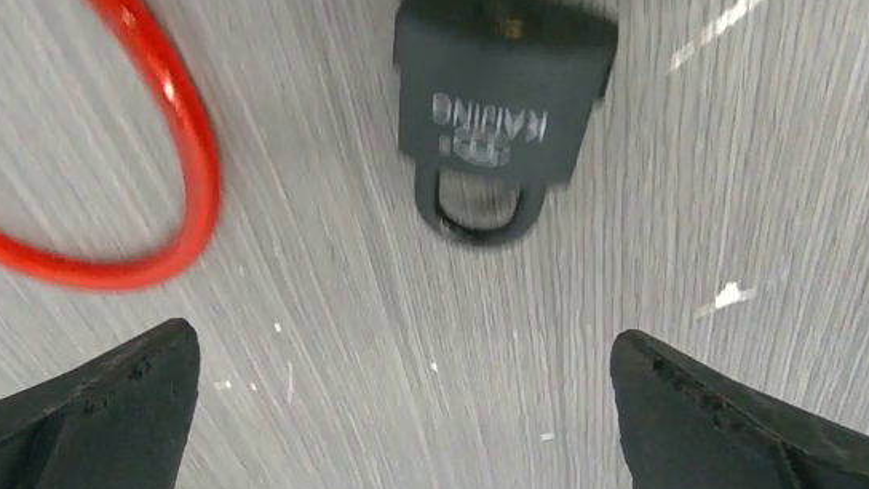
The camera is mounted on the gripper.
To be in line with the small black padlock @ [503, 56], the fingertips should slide 2.6 centimetres right.
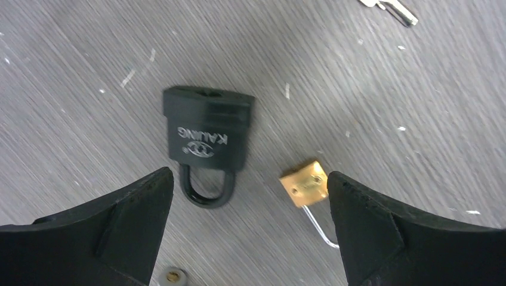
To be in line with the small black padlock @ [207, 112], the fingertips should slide 2.4 centimetres left.
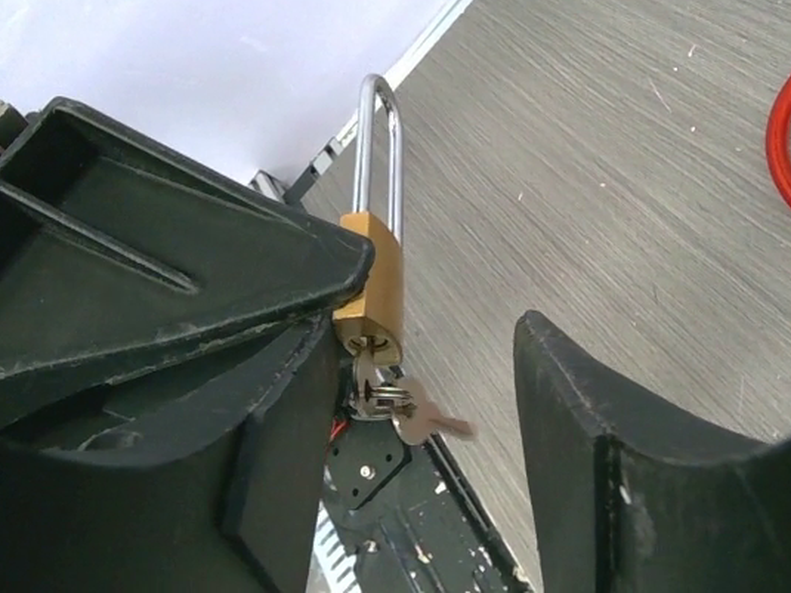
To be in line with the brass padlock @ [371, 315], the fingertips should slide 1.0 centimetres left.
